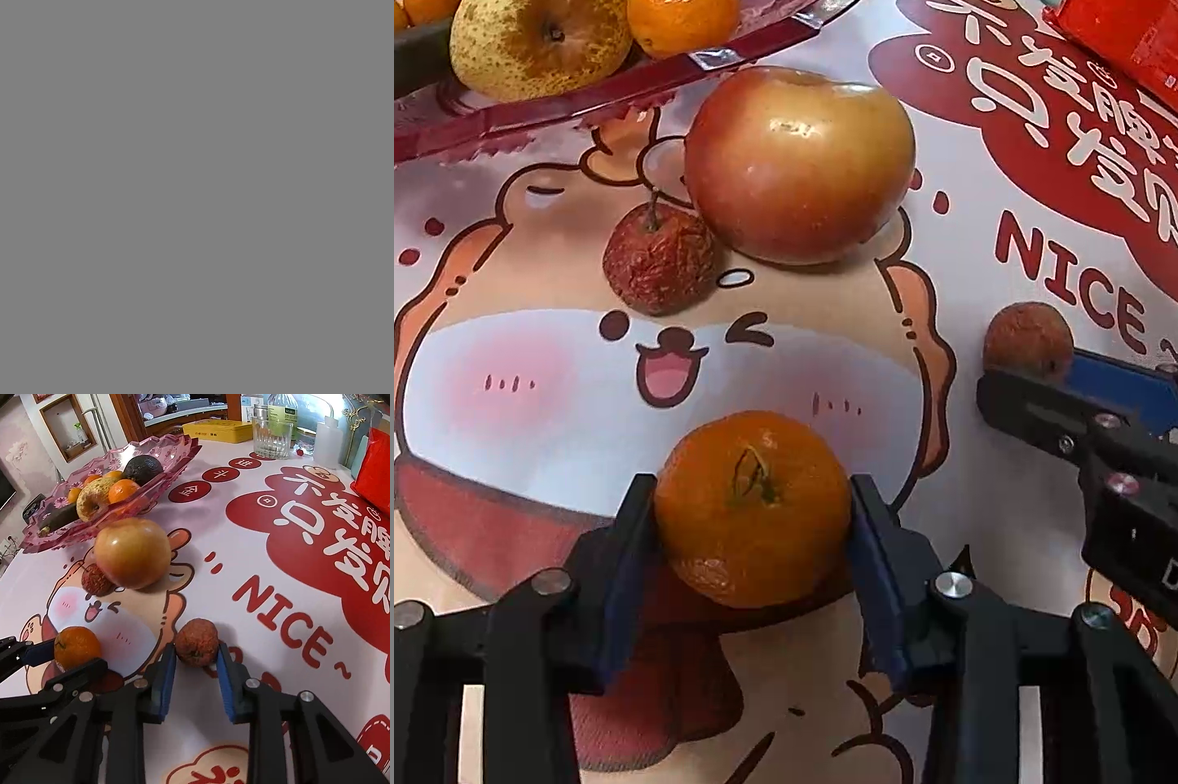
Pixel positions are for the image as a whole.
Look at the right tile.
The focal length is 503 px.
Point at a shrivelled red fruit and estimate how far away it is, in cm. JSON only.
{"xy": [658, 259], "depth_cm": 12.9}
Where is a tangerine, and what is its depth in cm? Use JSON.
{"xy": [751, 507], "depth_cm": 9.5}
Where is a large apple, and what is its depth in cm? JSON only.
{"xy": [797, 163], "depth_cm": 11.6}
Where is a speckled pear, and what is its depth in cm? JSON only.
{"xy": [539, 24], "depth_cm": 12.9}
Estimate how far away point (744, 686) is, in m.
0.11
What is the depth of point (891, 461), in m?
0.14
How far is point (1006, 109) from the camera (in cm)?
22.6
